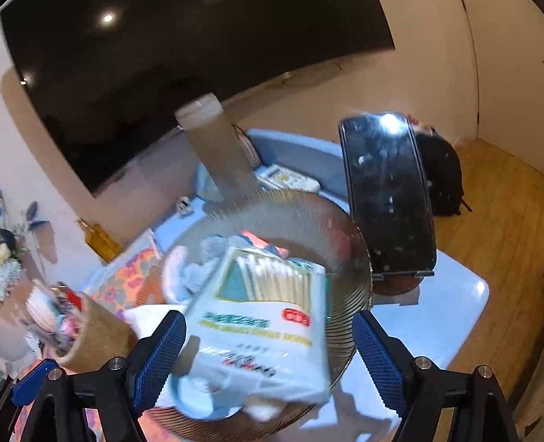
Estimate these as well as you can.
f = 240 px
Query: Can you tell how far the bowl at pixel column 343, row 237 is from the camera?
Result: 21.7 centimetres
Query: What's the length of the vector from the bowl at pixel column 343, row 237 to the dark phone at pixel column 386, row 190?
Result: 6.1 centimetres
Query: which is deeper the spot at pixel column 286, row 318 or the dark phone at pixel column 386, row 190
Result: The dark phone at pixel column 386, row 190
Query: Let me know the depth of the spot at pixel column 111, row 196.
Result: 45.7 centimetres
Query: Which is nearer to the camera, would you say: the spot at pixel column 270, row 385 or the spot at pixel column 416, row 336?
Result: The spot at pixel column 270, row 385
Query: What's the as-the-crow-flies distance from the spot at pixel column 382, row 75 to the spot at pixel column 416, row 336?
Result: 94.4 centimetres
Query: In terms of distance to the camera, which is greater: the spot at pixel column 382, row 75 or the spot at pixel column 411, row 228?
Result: The spot at pixel column 382, row 75
